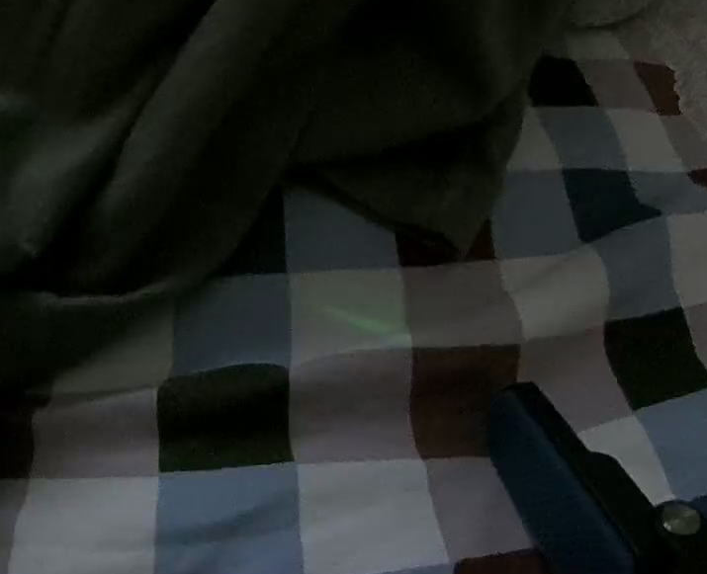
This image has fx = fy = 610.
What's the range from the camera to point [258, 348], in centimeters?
11.8
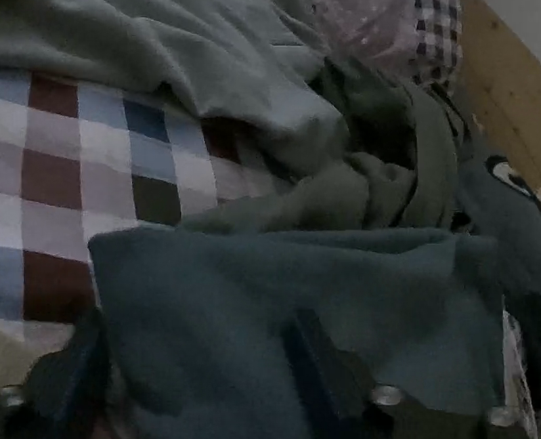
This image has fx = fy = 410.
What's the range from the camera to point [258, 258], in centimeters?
12.8
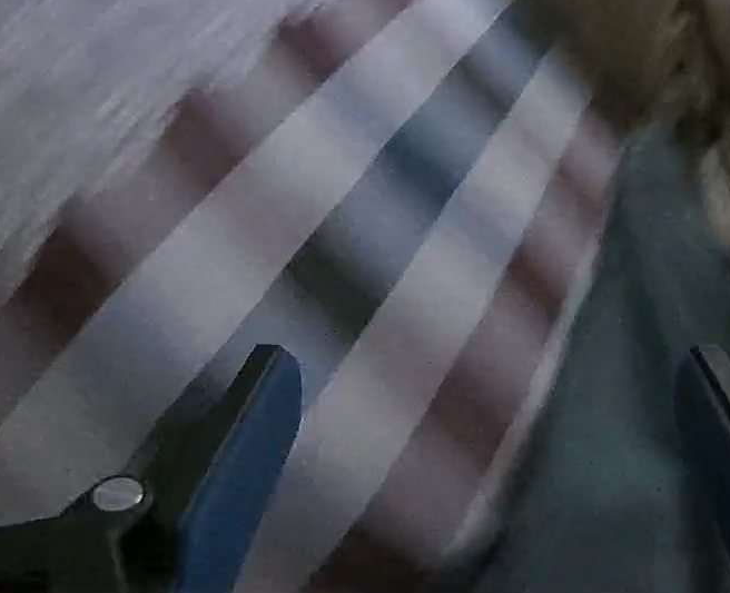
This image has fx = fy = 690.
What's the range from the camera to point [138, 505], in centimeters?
8.7
